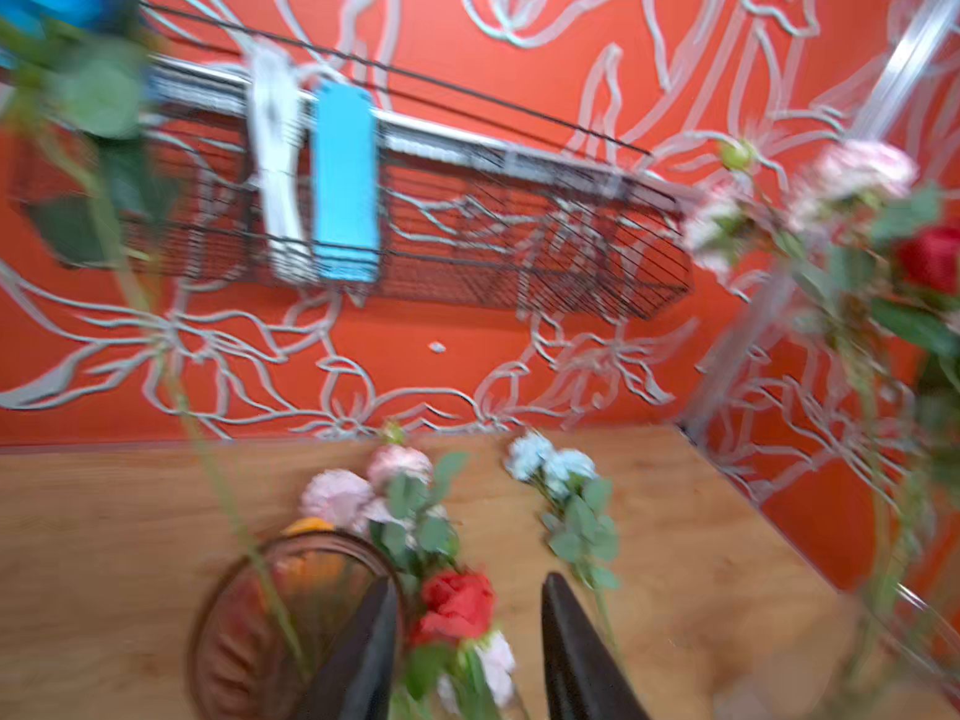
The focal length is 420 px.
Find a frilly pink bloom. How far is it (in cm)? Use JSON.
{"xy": [333, 499], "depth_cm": 43.4}
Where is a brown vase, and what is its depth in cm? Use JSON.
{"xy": [247, 682], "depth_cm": 19.4}
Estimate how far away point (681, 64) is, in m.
0.501
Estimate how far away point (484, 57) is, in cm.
43.5
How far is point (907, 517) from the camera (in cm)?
31.5
